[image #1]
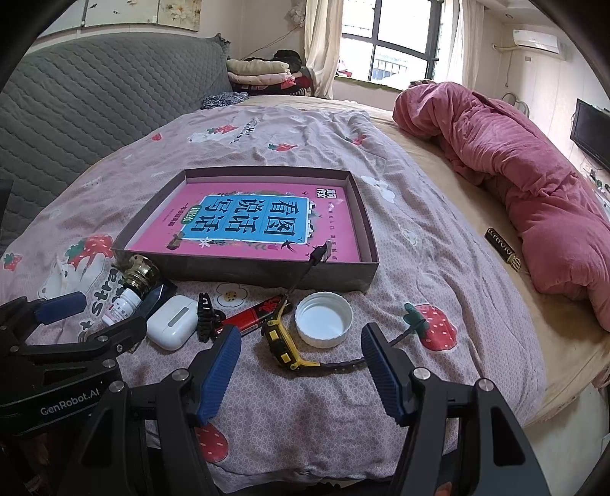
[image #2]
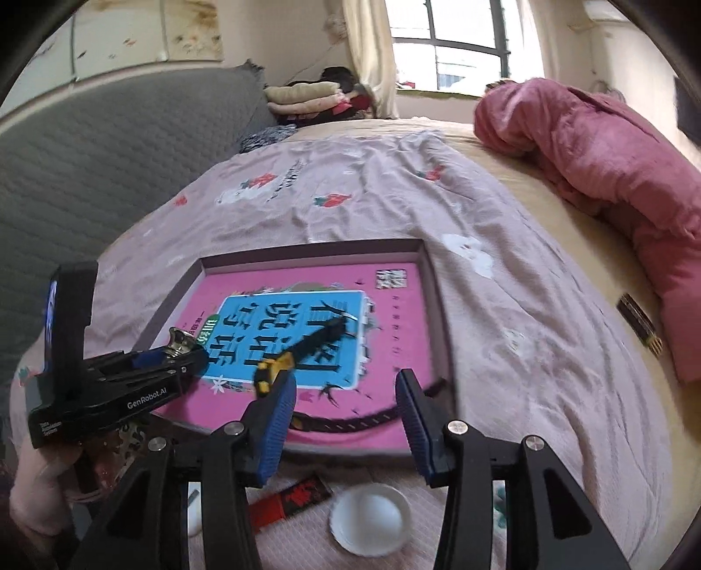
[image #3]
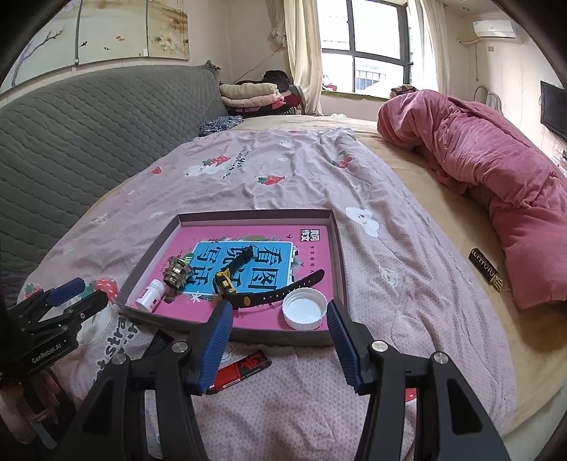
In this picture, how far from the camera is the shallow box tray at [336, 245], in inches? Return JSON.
{"value_in": 12.3}
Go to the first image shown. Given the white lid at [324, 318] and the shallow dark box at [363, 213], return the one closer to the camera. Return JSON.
{"value": "white lid"}
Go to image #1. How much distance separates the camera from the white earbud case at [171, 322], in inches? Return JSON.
{"value_in": 7.1}
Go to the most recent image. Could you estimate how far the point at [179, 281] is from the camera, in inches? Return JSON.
{"value_in": 10.6}
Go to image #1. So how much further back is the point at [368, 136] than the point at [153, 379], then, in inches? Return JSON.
{"value_in": 16.7}
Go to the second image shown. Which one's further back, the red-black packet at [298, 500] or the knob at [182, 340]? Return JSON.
{"value": "knob"}
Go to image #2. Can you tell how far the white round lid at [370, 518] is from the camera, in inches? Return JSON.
{"value_in": 5.3}
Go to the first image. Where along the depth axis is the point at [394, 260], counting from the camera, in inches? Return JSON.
{"value_in": 10.3}
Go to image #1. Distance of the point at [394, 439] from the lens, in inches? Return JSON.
{"value_in": 5.5}
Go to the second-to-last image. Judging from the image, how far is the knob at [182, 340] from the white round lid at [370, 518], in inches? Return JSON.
{"value_in": 8.3}
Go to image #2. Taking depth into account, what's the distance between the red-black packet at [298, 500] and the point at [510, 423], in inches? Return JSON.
{"value_in": 6.3}
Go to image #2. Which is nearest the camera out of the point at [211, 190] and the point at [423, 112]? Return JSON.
{"value": "point at [211, 190]"}
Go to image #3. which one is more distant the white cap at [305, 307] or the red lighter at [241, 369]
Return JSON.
{"value": "white cap"}
